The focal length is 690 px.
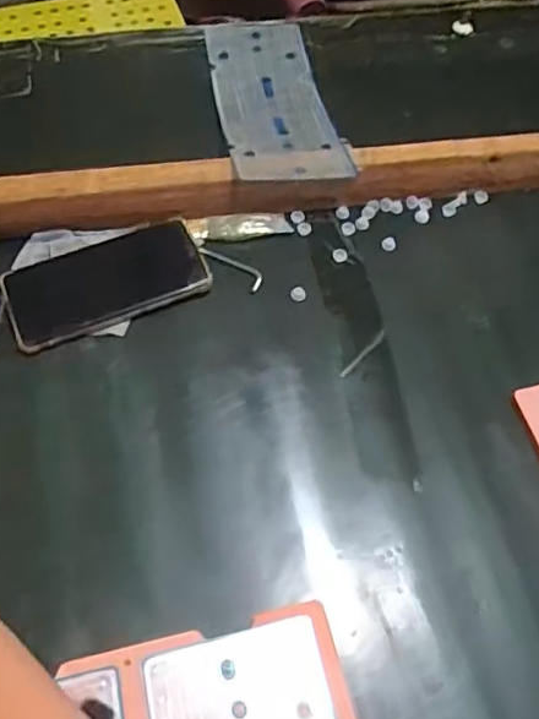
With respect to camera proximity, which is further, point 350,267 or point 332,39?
point 332,39

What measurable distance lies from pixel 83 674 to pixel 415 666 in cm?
20.9

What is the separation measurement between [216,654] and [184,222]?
13.19 inches

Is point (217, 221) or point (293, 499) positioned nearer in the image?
point (293, 499)

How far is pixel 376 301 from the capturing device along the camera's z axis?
1.892 ft

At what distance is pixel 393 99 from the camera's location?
2.375 ft

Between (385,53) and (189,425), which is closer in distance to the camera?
(189,425)

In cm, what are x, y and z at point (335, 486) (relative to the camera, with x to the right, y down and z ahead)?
(4.6, 8.8, 50.1)

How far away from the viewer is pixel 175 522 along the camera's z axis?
1.587 feet

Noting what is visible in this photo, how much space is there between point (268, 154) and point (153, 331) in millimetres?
191

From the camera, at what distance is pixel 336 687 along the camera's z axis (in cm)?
44.9

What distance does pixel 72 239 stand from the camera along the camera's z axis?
0.568 metres

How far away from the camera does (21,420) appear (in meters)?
0.507

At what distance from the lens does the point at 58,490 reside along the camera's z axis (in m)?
0.493

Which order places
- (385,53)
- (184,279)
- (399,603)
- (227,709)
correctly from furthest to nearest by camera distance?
1. (385,53)
2. (184,279)
3. (399,603)
4. (227,709)

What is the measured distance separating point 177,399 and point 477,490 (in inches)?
8.94

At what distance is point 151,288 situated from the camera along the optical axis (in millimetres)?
551

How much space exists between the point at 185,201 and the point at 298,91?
19.8cm

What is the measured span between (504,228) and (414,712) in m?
0.393

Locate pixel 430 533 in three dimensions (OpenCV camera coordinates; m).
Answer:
(0.112, 0.119, 0.500)

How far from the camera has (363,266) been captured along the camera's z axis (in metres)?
0.596

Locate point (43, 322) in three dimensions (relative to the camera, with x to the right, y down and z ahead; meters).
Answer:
(-0.178, -0.029, 0.538)

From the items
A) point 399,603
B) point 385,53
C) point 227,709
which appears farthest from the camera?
point 385,53
